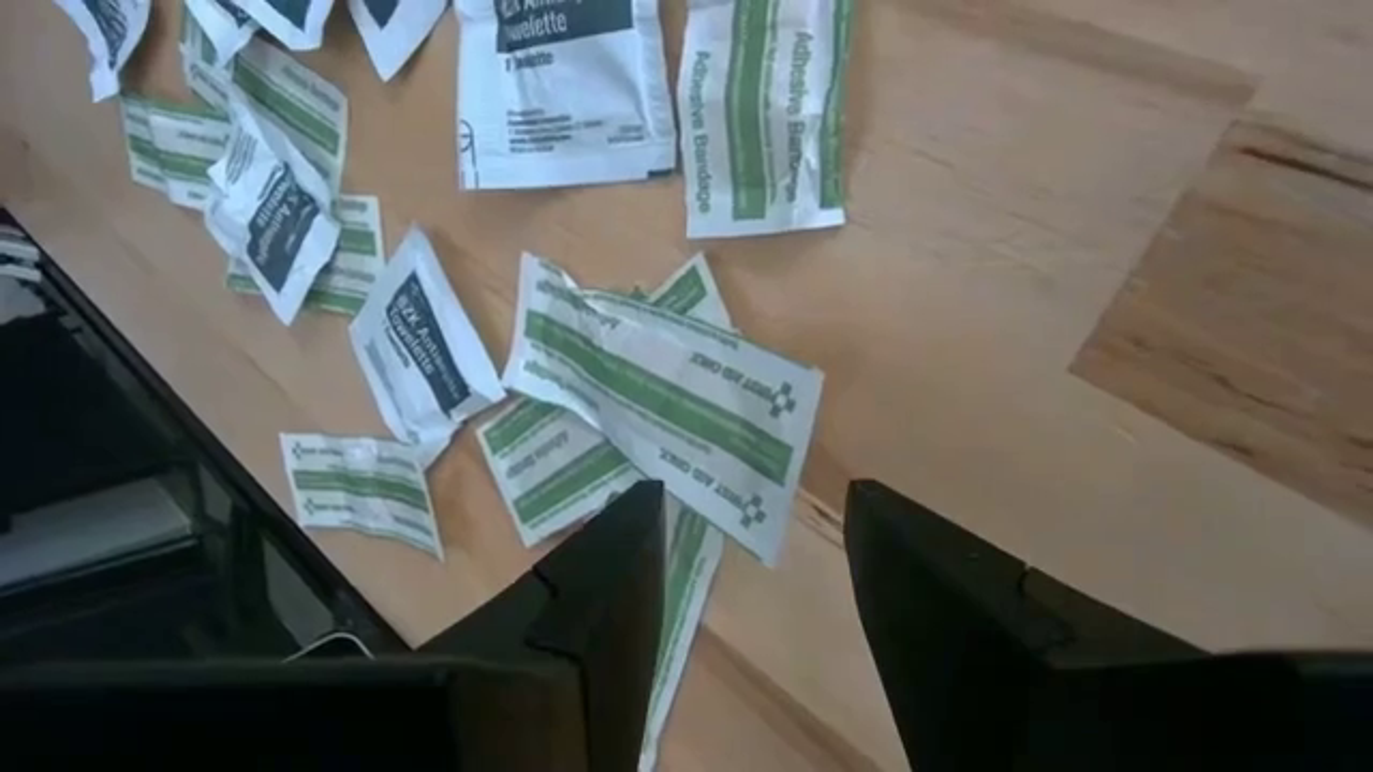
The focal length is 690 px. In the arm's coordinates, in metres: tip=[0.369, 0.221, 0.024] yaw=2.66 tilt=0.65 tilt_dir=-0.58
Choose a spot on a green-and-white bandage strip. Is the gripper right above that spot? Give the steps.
Green-and-white bandage strip: pixel (702, 404)
Where the gripper would land: (832, 454)
Gap right in the image: about -0.027 m
Gap up in the image: about 0.005 m
Image right, in the arm's axes = (cos(yaw), sin(yaw)) = (cos(2.66), sin(2.66)) = (-0.886, 0.463)
Image up, in the arm's axes = (-sin(yaw), cos(yaw)) = (-0.463, -0.886)
Move = gap right * image right + gap up * image up = -0.027 * (-0.886, 0.463) + 0.005 * (-0.463, -0.886) = (0.022, -0.017) m
New position = tip + move = (0.369, 0.221) + (0.022, -0.017) = (0.391, 0.204) m
Length of the move = sqrt(0.022^2 + (-0.017)^2) = 0.028 m
Lined up (within 0.02 m)? 0.028 >= 0.02, so no
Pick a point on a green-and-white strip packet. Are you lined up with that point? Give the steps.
Green-and-white strip packet: pixel (359, 490)
Where the gripper would land: (832, 454)
Gap right in the image: about -0.158 m
Gap up in the image: about -0.049 m
Image right, in the arm's axes = (cos(yaw), sin(yaw)) = (cos(2.66), sin(2.66)) = (-0.886, 0.463)
Image up, in the arm's axes = (-sin(yaw), cos(yaw)) = (-0.463, -0.886)
Move = gap right * image right + gap up * image up = -0.158 * (-0.886, 0.463) + (-0.049) * (-0.463, -0.886) = (0.163, -0.030) m
New position = tip + move = (0.369, 0.221) + (0.163, -0.030) = (0.532, 0.191) m
Length of the move = sqrt(0.163^2 + (-0.030)^2) = 0.166 m
Lined up (within 0.02 m)? 0.166 >= 0.02, so no
